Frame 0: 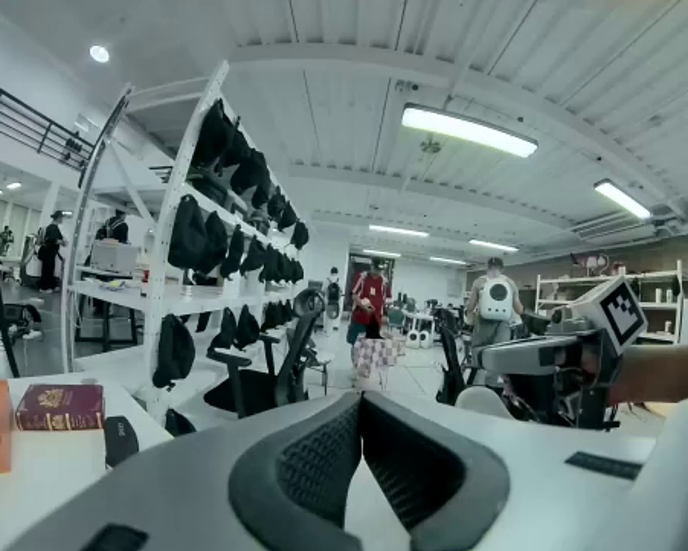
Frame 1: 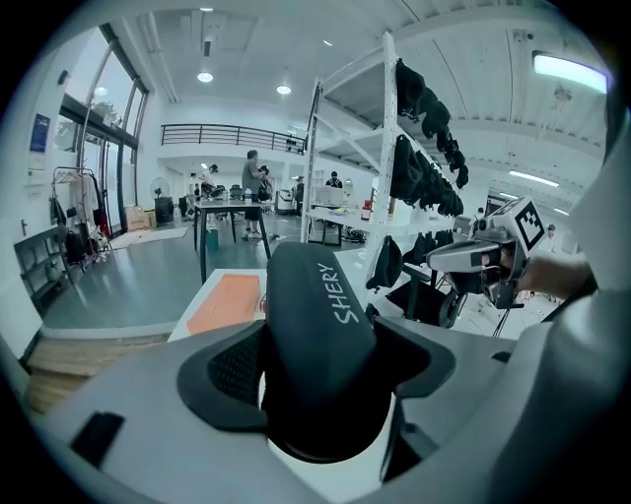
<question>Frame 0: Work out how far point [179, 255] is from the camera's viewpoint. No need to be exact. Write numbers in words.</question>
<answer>Seventy centimetres.</answer>
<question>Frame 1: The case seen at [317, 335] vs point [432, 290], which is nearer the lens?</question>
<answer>The case seen at [317, 335].</answer>
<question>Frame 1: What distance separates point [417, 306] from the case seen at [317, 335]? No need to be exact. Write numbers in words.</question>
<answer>One hundred nineteen centimetres.</answer>
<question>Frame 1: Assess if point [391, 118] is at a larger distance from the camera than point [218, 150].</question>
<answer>No.</answer>
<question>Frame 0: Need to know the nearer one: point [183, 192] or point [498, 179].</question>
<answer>Point [183, 192].</answer>
